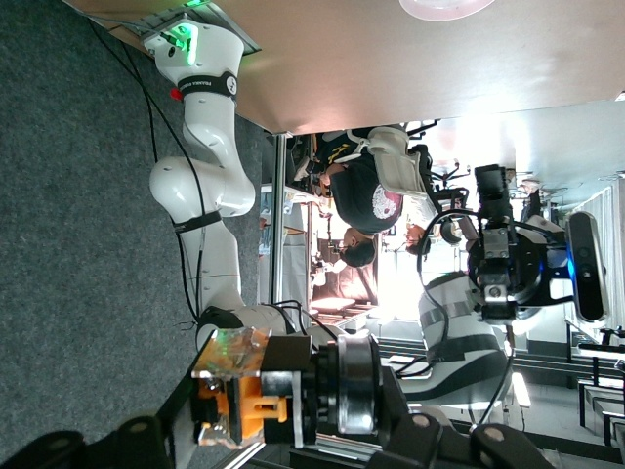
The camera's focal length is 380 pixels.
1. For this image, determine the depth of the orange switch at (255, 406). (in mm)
129mm
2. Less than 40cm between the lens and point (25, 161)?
No
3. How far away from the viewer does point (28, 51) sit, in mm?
726mm
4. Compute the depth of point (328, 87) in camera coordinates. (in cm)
114.0cm
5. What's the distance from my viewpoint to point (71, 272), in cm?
80.7cm
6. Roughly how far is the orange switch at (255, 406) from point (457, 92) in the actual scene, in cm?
124.1cm
